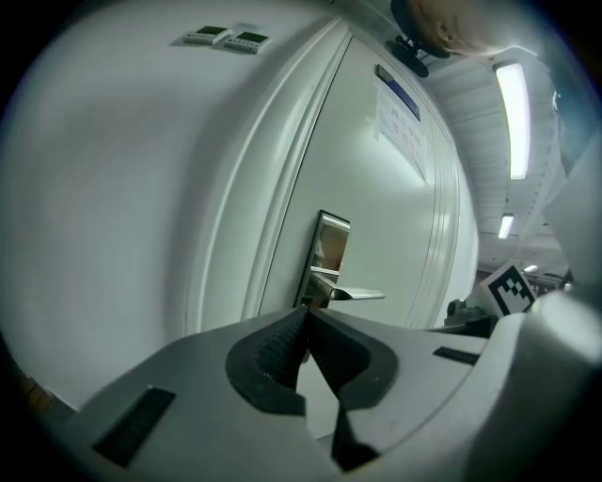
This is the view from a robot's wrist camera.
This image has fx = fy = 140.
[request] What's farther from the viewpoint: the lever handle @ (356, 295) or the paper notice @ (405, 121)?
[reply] the paper notice
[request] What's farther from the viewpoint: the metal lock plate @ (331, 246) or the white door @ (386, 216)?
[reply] the white door
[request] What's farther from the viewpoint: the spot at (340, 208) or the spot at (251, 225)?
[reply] the spot at (340, 208)
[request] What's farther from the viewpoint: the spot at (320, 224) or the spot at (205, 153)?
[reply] the spot at (320, 224)
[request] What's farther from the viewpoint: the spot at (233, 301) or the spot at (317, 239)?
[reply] the spot at (317, 239)
